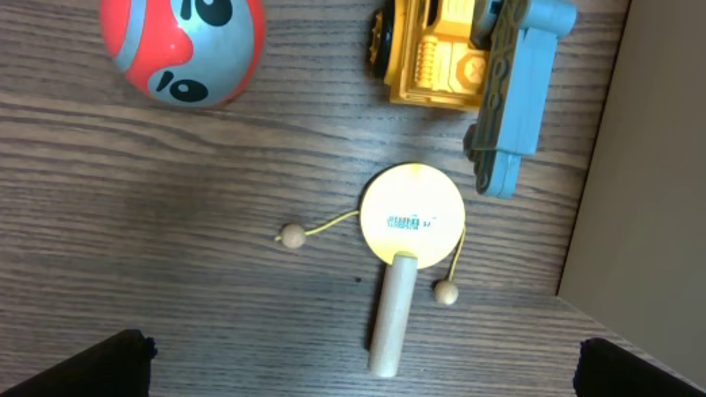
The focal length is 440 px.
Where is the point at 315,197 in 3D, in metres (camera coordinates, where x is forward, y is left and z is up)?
(0.212, 0.018, 0.000)

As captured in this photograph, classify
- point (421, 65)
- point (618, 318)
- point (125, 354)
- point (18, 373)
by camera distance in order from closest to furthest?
point (125, 354) < point (421, 65) < point (618, 318) < point (18, 373)

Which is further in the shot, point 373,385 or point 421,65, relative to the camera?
point 373,385

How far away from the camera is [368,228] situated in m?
0.207

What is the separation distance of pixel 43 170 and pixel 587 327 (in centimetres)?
28.1

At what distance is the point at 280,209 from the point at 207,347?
7.7 centimetres

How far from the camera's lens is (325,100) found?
0.207m

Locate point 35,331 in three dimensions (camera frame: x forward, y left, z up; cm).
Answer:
(20.8, 14.8, -6.2)

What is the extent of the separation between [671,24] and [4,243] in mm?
309

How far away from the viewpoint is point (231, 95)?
171 millimetres

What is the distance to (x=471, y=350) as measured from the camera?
0.230 meters

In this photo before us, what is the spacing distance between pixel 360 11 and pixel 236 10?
72 millimetres

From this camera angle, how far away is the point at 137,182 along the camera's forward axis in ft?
0.668

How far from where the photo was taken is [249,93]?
0.203 m

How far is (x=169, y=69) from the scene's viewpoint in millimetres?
150

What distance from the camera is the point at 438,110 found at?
0.212 metres

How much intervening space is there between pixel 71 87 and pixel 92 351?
15.9 centimetres

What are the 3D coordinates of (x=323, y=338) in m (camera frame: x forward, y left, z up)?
(0.221, 0.014, -0.070)

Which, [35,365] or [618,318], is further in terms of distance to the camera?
[35,365]

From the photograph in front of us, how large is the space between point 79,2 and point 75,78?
1.30 inches

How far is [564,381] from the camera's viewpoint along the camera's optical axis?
23.7 centimetres

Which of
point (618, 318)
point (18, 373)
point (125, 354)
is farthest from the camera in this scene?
point (18, 373)

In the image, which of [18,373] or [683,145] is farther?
[18,373]
